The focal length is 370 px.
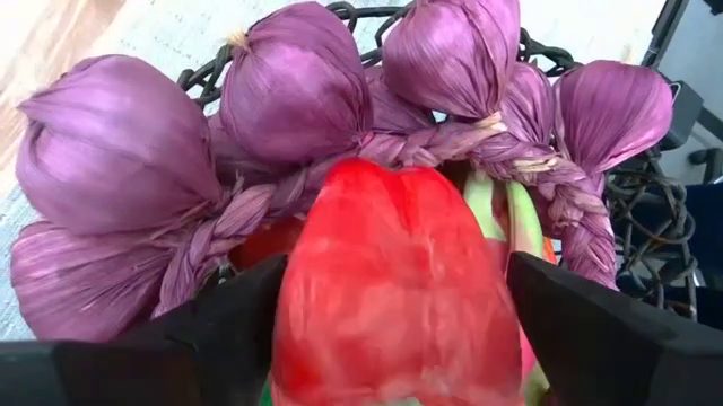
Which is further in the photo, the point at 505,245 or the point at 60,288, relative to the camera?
the point at 505,245

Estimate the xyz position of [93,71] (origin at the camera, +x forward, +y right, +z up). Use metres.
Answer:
(0.093, -0.070, 0.035)

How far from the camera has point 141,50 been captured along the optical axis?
0.246m

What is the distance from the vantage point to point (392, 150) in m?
0.135

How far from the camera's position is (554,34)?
1.043ft

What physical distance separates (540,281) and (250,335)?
0.069 m

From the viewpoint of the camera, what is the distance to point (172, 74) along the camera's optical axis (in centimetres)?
24.9

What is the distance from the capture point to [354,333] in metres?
0.083

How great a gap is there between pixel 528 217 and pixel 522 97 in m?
0.051

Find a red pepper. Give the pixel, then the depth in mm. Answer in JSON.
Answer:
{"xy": [394, 281], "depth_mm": 90}

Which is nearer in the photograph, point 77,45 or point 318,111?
point 318,111

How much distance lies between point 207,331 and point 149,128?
60 mm

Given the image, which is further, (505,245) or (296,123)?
(505,245)

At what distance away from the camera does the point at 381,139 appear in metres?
0.136

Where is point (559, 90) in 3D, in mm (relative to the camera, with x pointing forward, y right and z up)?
(165, 89, 53)

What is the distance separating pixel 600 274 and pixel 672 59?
31.2cm

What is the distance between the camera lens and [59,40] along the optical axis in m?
0.235

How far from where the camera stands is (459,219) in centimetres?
10.6
